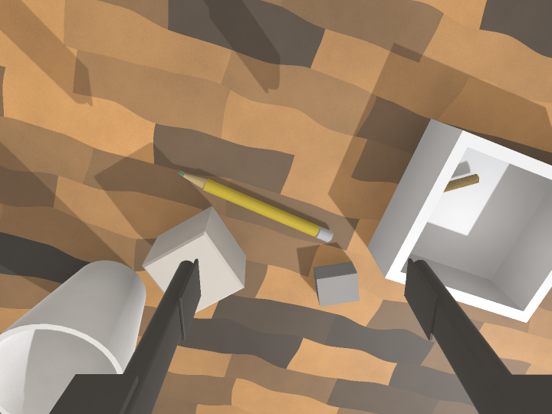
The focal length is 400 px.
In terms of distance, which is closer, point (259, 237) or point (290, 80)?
point (290, 80)

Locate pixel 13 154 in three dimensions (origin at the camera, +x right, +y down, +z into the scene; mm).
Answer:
(-156, -31, 236)

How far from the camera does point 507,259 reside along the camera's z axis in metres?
0.271

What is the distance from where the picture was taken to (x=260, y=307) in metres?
0.283

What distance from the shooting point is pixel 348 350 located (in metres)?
0.300

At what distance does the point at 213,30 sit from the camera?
218mm

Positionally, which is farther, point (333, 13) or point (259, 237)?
point (259, 237)

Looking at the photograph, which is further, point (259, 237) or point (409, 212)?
point (259, 237)

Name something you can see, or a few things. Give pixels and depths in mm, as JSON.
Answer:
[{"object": "cup", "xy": [57, 356], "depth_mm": 240}, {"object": "tray", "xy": [472, 222], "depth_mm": 263}, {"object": "block", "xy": [205, 246], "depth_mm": 218}, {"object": "bolt", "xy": [462, 182], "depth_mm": 244}, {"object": "pen", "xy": [260, 207], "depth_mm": 248}]

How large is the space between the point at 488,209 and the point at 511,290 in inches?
2.14

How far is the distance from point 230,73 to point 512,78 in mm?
165

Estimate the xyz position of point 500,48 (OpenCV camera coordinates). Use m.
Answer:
(0.128, -0.091, 0.228)

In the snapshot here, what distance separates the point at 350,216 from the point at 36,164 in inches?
7.74

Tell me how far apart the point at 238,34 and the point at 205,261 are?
126 mm

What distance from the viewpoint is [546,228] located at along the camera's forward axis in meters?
0.249

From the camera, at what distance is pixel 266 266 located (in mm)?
271

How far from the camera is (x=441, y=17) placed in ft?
0.724

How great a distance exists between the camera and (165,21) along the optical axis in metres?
0.215
